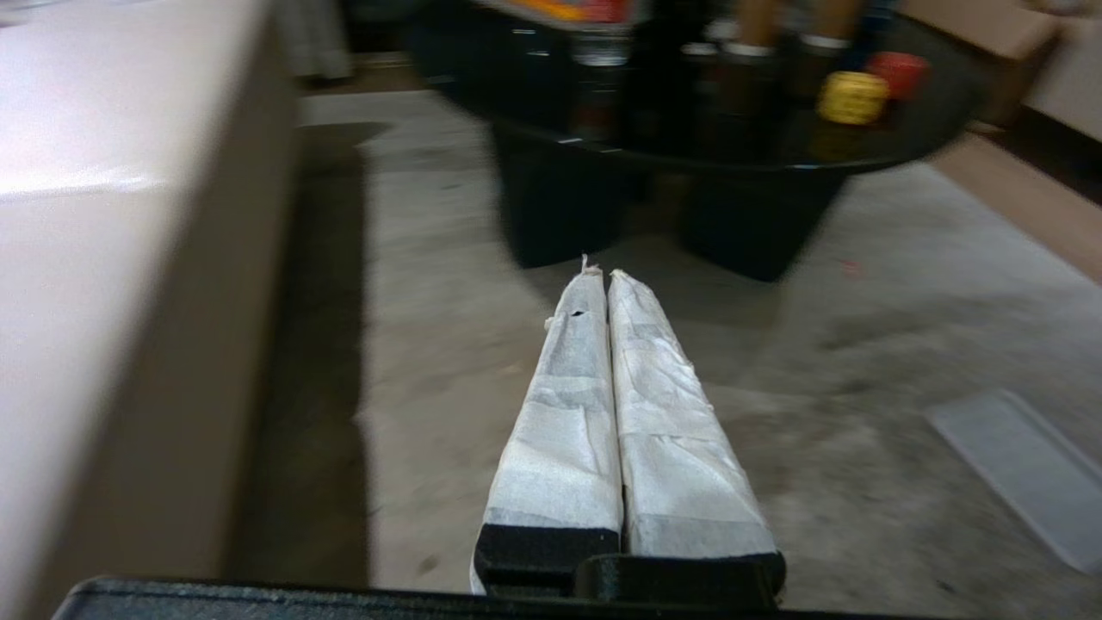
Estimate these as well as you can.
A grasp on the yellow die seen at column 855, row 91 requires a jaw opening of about 79 mm.
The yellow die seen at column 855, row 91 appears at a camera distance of 685 mm.
